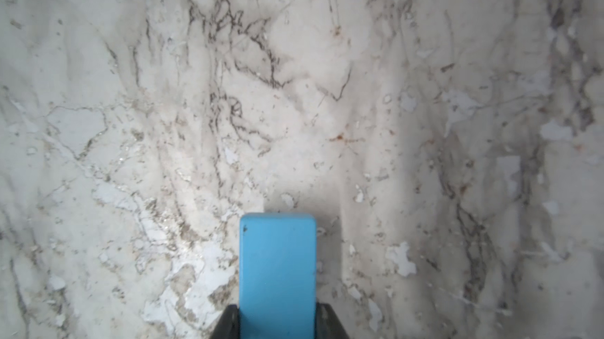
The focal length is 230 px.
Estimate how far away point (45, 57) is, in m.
0.117
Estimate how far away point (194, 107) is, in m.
0.113
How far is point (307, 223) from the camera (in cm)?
8.5
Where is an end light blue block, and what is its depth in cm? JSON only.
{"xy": [278, 237], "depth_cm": 8.5}
